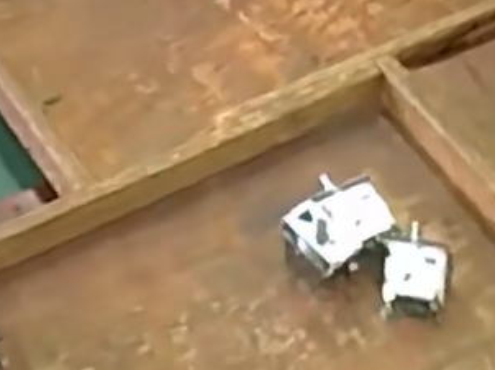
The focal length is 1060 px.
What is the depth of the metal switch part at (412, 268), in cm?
54.9
